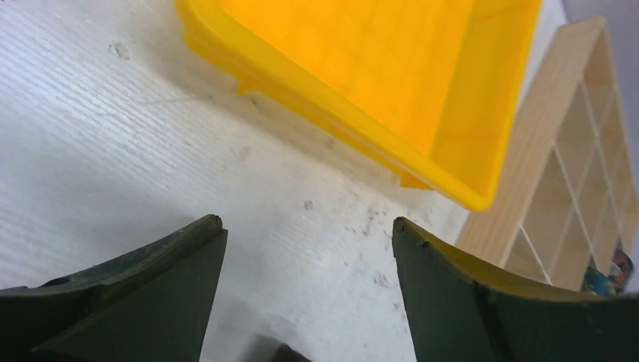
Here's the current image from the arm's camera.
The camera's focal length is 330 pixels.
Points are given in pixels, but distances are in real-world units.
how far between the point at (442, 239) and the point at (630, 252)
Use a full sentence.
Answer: The actual distance between the point at (442, 239) and the point at (630, 252) is close to 55.7 centimeters.
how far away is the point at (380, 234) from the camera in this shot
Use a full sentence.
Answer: Looking through the camera, the point at (380, 234) is about 26.9 centimeters away.
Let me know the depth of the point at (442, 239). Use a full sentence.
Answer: The point at (442, 239) sits 32.3 centimeters from the camera.
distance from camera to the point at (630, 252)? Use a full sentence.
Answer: Relative to the camera, the point at (630, 252) sits at a depth of 61.3 centimeters.
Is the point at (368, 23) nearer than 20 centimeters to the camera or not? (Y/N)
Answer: N
